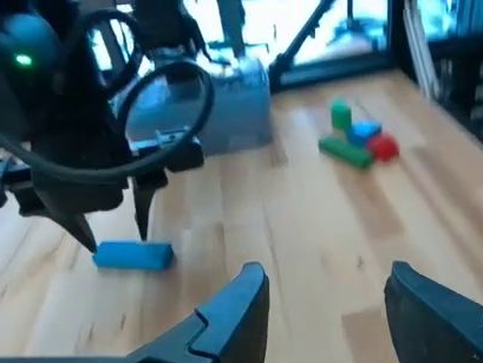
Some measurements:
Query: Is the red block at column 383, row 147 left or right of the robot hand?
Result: right
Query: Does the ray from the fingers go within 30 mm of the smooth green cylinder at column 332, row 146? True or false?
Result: false
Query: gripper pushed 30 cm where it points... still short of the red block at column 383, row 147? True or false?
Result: true
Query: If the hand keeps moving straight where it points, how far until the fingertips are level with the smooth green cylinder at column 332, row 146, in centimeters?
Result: The smooth green cylinder at column 332, row 146 is 38.2 cm ahead.
